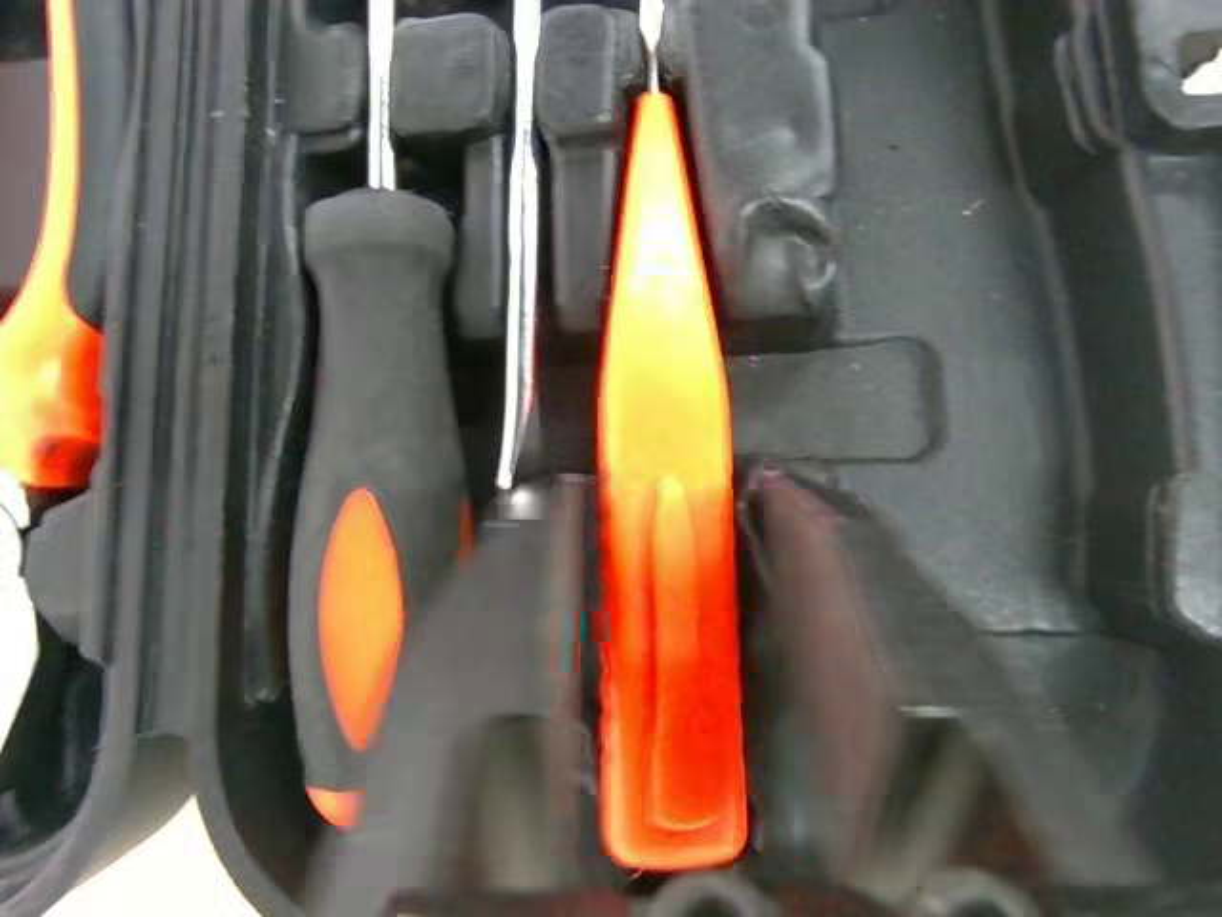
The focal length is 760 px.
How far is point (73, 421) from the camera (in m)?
0.111
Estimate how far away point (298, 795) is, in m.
0.103
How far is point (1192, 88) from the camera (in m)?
0.094
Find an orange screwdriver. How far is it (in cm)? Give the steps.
Location: (663, 495)
Endpoints: (601, 483), (732, 478)
Size in the image = √((732 − 601)² + (483 − 478)²) = 131 px
Physical size ≈ 1.7 cm
Distance from the camera = focal length × physical size ÷ size in the image = 760 × 1.7 ÷ 131 = 9.9 cm
